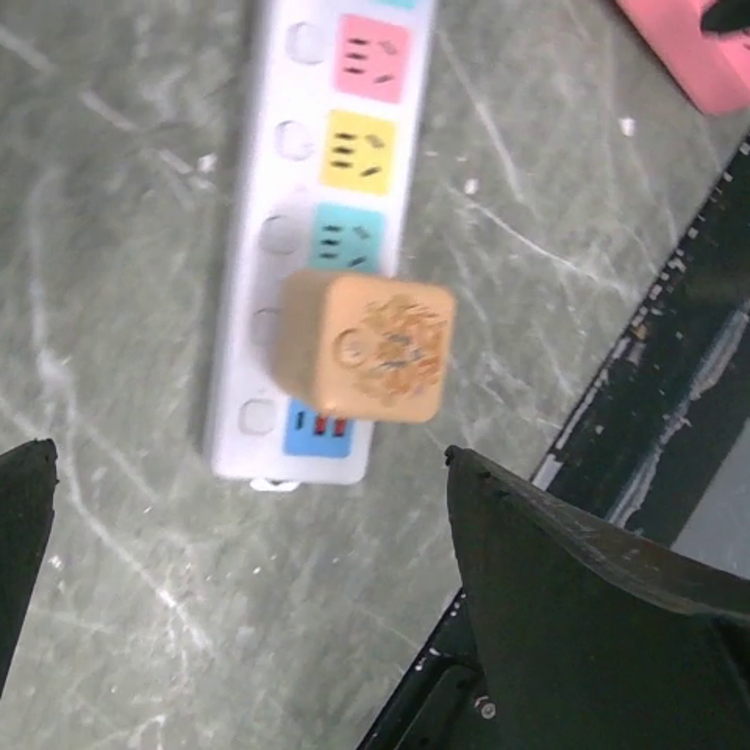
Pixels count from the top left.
Gripper's trailing side when heading for the pink power strip seen at x=722, y=66, camera view: right or left?

left

To swap the white power strip seen at x=339, y=58 and the pink power strip seen at x=722, y=66, which way should someone at the camera slide the pink power strip seen at x=722, y=66, left or right?

left

If a loop walks image rows from top to bottom, which of the pink power strip seen at x=722, y=66 or the tan cube seen at x=363, y=342 does it hit first?

the pink power strip

